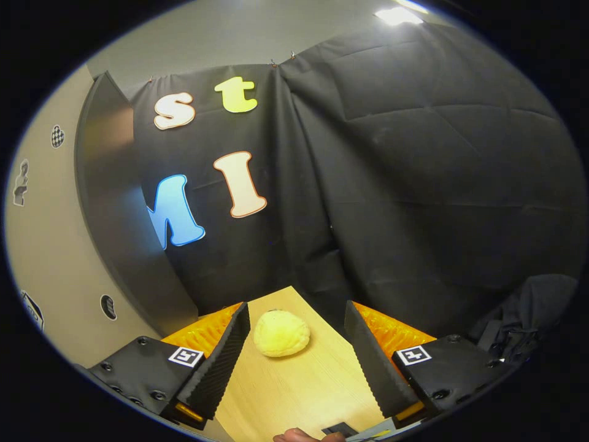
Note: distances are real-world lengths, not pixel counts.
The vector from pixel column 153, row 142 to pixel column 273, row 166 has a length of 566 mm.
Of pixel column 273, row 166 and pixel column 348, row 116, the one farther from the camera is pixel column 273, row 166.
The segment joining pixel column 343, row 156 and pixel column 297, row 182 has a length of 252 mm.
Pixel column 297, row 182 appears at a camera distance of 871 mm.
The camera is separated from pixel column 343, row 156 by 725 mm.
